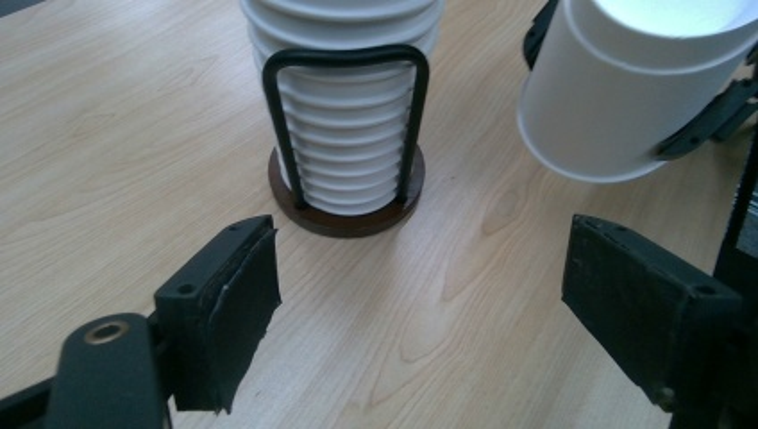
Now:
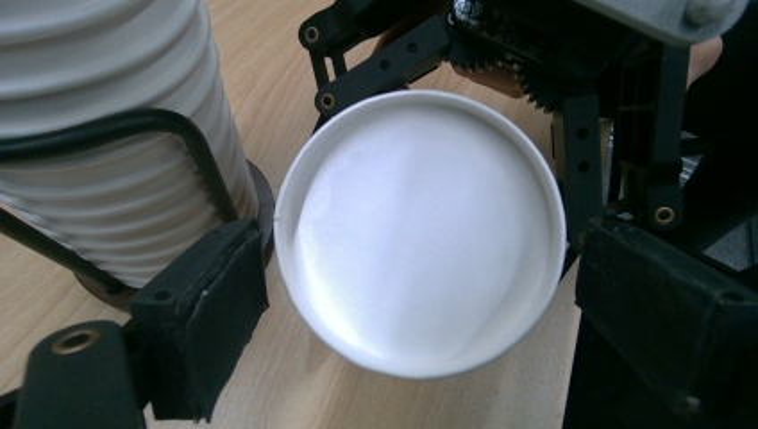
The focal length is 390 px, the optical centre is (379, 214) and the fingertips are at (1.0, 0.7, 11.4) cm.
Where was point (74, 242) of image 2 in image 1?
[301, 148]
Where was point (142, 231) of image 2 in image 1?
[350, 148]
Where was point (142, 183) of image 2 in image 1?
[370, 106]
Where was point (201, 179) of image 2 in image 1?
[407, 114]
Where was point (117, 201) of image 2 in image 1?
[351, 115]
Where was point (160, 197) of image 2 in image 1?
[375, 122]
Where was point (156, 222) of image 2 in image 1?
[362, 143]
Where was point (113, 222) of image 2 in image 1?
[336, 135]
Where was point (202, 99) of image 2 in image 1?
[430, 49]
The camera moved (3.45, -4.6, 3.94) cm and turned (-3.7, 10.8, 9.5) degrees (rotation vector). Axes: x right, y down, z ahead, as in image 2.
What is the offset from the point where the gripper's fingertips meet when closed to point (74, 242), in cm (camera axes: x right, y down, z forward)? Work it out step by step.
Same point in image 1: (301, 148)
Lens distortion: small
Without the rotation = (301, 148) rotated by (3.7, -10.8, -9.5) degrees = (206, 138)
Shift in x = 206 - 74 = 132 px
Pixels from centre = 206 - 379 = -173 px
Depth = (focal length * move right - pixels from centre * move ahead) / shift = (390 * 3.45 - (-173) * 3.94) / 132 = (1345.5 - (-681.62)) / 132 = 2027.12 / 132 = 15.4 cm
Right of the camera ~ -12.2 cm
Down from the camera ~ 1.1 cm
Offset = (right, down, depth) - fingertips = (-12.2, 1.1, 15.4) - (1.0, 0.7, 11.4) = (-13.2, 0.4, 4.0) cm
Between the fingers? no
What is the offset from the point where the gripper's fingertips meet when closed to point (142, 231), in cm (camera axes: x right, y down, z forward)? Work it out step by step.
Same point in image 1: (350, 148)
Lens distortion: small
Without the rotation = (350, 148) rotated by (3.7, -10.8, -9.5) degrees = (260, 131)
Shift in x = 260 - 142 = 118 px
Pixels from centre = 260 - 379 = -119 px
Depth = (focal length * move right - pixels from centre * move ahead) / shift = (390 * 3.45 - (-119) * 3.94) / 118 = (1345.5 - (-468.86)) / 118 = 1814.36 / 118 = 15.4 cm
Right of the camera = (x - centre x) * depth / focal length = (142 - 379) * 15.4 / 390 = -9.4 cm
Down from the camera = (y - centre y) * depth / focal length = (231 - 214) * 15.4 / 390 = 0.7 cm
Offset = (right, down, depth) - fingertips = (-9.4, 0.7, 15.4) - (1.0, 0.7, 11.4) = (-10.4, 0.0, 4.0) cm
Between the fingers? no
